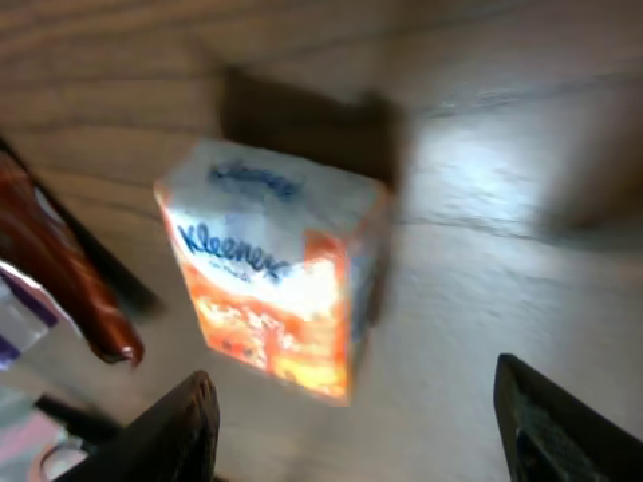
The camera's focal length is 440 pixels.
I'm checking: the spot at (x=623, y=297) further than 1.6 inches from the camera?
Yes
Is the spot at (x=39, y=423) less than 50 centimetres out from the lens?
No
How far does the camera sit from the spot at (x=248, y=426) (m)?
Roughly 0.303 metres from the viewpoint.
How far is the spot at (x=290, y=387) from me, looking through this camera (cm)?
Close to 22.2 centimetres.
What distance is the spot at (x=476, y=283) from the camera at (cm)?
Roughly 11.4 centimetres from the viewpoint.
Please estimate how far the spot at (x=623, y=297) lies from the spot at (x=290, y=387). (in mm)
I get 165 millimetres.
